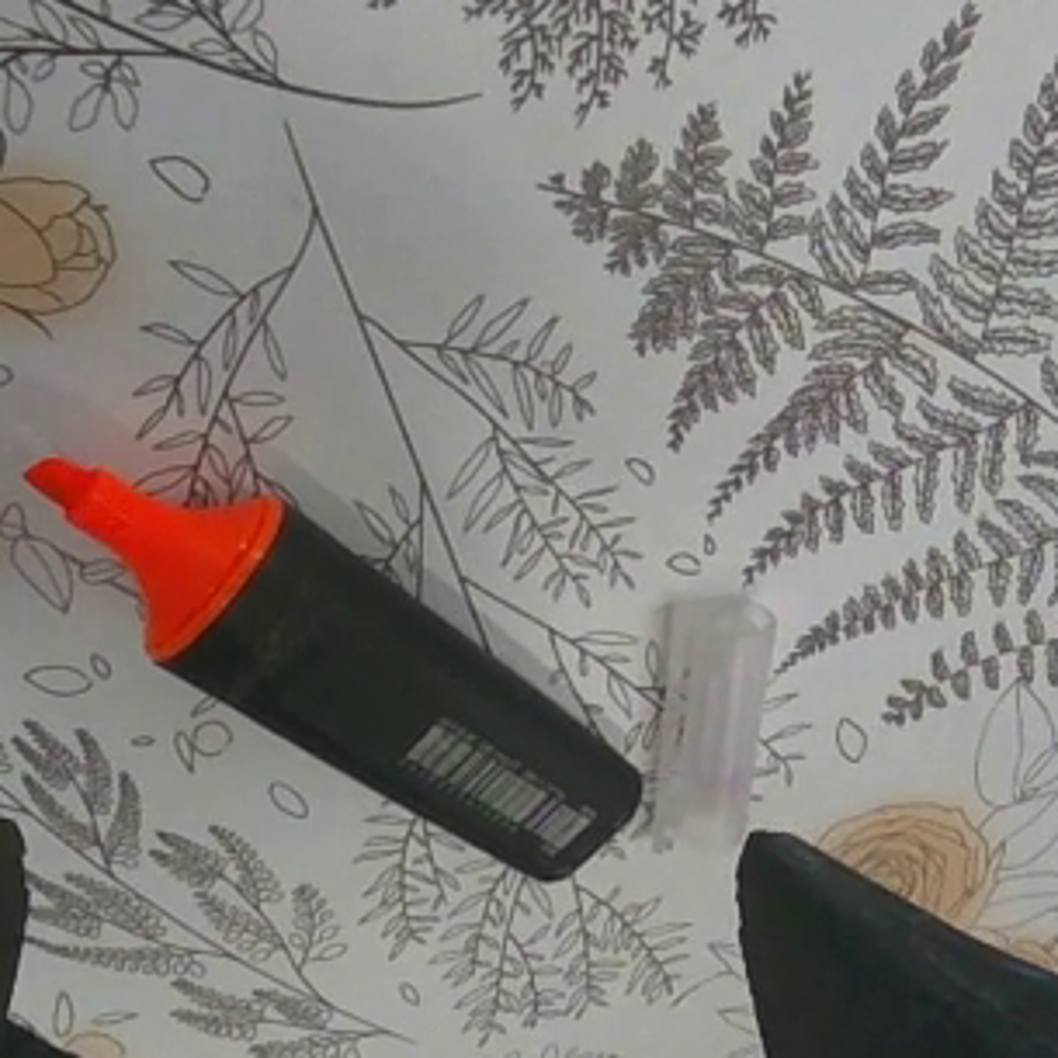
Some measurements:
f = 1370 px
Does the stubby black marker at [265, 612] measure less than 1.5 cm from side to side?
Nope.
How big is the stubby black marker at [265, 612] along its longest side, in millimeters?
96 mm.
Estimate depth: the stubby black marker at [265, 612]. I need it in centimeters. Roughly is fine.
17 cm.
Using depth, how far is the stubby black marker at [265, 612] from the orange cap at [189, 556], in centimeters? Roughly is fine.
1 cm.
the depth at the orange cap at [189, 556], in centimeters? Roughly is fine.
17 cm.
